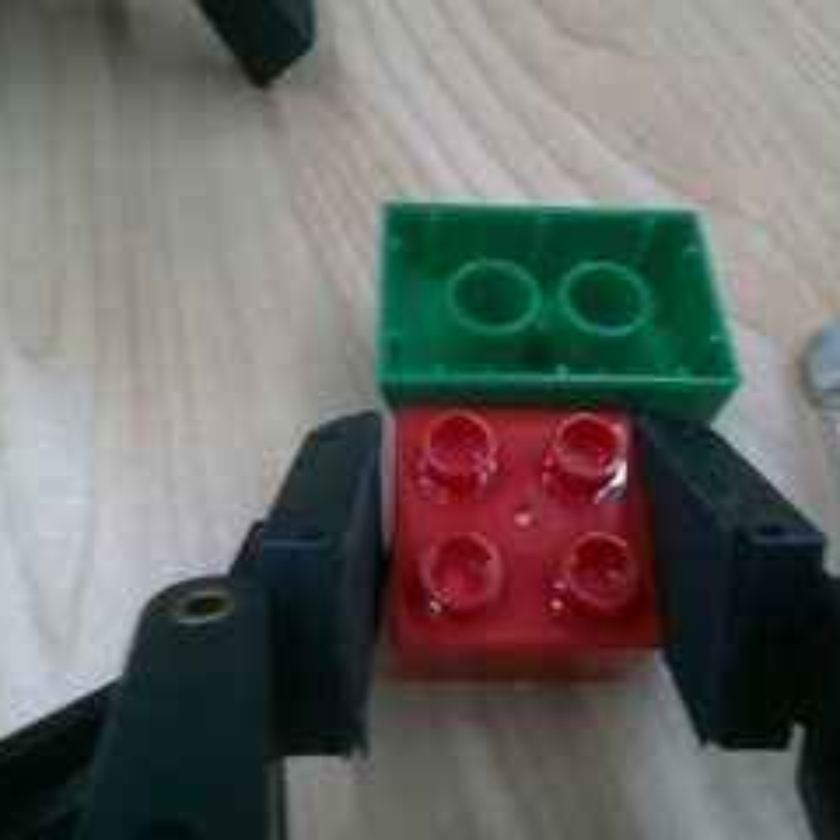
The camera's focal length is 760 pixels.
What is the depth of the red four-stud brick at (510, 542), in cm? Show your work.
Real size: about 2.7 cm
Edge pixels: (397, 542), (649, 542)
Size in the image = 649 - 397 = 252 px
Depth = focal length * real size / size in the image = 760 * 2.7 / 252 = 8.1 cm
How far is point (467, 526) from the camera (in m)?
0.083
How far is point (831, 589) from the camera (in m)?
0.066
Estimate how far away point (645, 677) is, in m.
0.103
